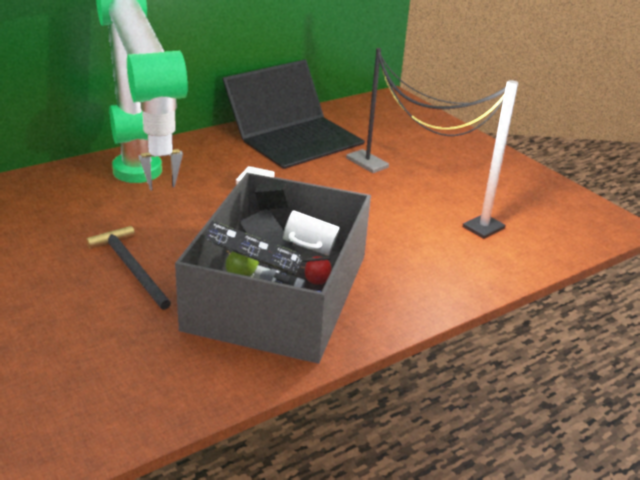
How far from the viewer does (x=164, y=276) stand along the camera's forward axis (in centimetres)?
175.7

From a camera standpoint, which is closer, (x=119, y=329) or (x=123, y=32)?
(x=119, y=329)

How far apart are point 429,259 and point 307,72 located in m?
0.898

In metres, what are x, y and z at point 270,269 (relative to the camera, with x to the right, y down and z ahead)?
(-0.108, 0.064, 1.698)

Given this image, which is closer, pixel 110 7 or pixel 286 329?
pixel 286 329

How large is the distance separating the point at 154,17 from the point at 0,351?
1.051 m

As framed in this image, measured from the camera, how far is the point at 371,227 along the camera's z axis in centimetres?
198.1

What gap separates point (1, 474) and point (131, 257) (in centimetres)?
60.7

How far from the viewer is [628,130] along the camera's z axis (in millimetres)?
4684

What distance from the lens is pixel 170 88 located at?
163.5cm

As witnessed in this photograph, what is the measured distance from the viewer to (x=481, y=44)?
14.514ft

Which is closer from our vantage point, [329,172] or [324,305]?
[324,305]

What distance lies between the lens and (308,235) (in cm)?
168.7

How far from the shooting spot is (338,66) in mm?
2600

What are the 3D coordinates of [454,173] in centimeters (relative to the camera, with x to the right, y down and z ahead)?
(38.8, -19.2, 225.4)

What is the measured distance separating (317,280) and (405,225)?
37.5 cm

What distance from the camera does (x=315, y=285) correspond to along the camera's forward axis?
1.755m
